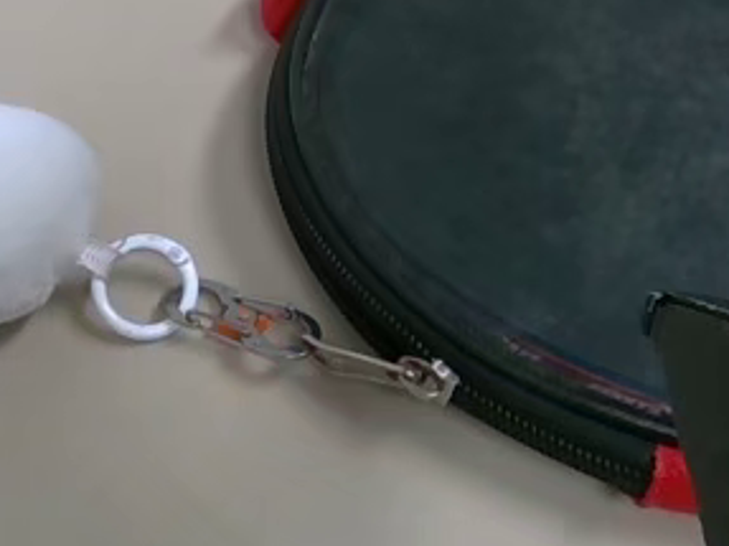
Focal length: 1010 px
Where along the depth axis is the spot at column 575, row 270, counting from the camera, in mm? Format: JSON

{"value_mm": 197}

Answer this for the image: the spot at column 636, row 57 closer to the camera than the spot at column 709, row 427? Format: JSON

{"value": false}

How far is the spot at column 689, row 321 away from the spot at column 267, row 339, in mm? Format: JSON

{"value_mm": 106}

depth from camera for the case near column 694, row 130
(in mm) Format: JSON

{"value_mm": 219}

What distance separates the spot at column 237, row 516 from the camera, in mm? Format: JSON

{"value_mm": 175}

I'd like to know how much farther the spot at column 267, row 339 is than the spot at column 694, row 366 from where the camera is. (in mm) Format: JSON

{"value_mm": 95}

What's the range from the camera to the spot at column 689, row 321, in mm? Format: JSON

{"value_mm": 102}

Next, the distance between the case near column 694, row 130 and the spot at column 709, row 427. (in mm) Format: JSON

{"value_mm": 135}

